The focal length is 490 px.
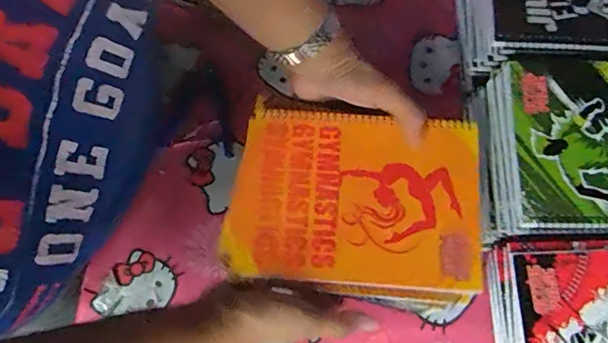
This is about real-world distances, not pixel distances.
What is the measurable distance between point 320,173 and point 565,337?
9.29 inches

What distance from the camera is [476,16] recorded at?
496 millimetres

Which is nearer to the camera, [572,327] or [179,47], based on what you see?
[572,327]

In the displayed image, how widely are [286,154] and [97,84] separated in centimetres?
22.0

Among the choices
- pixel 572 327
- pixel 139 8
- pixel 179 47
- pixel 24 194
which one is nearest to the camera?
pixel 24 194

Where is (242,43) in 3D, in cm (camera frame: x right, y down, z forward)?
(-7.3, -15.2, 58.5)

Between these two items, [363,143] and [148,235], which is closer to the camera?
[363,143]

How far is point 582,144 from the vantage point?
16.91 inches

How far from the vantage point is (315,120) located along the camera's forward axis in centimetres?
43.8

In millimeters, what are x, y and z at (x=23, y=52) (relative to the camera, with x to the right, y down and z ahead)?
(-111, -47, 193)

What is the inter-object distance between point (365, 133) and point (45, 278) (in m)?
0.282

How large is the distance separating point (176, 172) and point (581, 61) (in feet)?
1.371

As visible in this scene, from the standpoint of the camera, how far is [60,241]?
9.06 inches

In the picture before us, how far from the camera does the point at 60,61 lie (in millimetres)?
207

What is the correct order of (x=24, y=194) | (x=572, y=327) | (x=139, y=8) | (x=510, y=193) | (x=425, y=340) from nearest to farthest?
(x=24, y=194) → (x=139, y=8) → (x=572, y=327) → (x=510, y=193) → (x=425, y=340)

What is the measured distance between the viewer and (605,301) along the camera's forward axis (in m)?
0.394

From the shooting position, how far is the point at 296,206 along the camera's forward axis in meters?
0.421

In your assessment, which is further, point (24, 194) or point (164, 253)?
point (164, 253)

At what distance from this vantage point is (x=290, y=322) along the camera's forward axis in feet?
1.274

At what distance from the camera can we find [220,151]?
1.792 ft

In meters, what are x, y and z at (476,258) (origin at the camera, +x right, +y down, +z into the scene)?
(0.143, 0.072, 0.405)

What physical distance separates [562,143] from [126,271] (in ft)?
1.457
